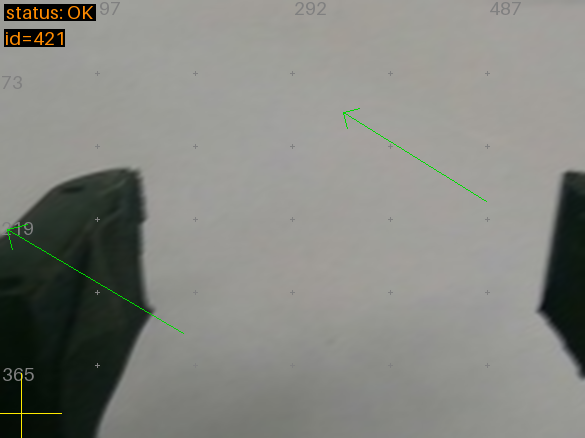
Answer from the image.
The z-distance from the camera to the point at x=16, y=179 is 16.5 centimetres.
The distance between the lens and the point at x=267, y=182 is 17.8 centimetres.
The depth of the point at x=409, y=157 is 19.4 centimetres.
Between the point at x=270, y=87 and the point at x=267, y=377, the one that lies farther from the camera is the point at x=270, y=87.
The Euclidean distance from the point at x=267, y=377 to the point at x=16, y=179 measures 8.0 centimetres.
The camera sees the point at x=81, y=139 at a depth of 17.8 centimetres.
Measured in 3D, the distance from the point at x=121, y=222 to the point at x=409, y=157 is 11.2 centimetres.
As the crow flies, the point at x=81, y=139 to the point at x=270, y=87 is 5.9 centimetres.
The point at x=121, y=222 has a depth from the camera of 10.1 centimetres.
